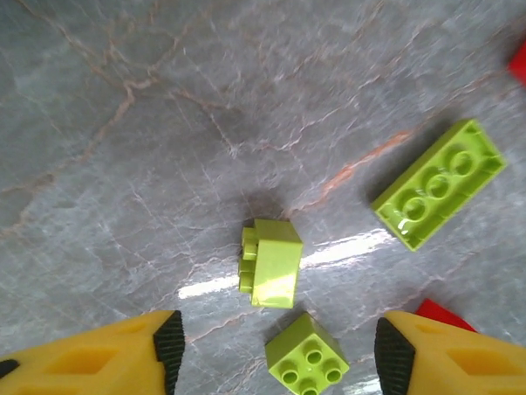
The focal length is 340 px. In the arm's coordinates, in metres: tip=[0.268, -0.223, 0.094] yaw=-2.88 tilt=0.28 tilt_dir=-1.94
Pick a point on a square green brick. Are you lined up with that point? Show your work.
Square green brick: pixel (272, 244)
Spot straight below the gripper: (259, 253)
Offset right in the image ≈ 0.005 m
Offset up in the image ≈ 0.004 m
Image right, in the arm's axes = (cos(yaw), sin(yaw)) = (cos(-2.88), sin(-2.88)) = (-0.966, -0.259)
Image up, in the arm's axes = (-sin(yaw), cos(yaw)) = (0.259, -0.966)
Move = offset right · image right + offset up · image up = 0.005 · (-0.966, -0.259) + 0.004 · (0.259, -0.966) = (-0.004, -0.005) m
Target = tip + move = (0.268, -0.223) + (-0.004, -0.005) = (0.264, -0.228) m
Distance to move = √((-0.004)² + (-0.005)²) = 0.006 m
Lined up (within 0.02 m)? 0.006 < 0.02, so yes
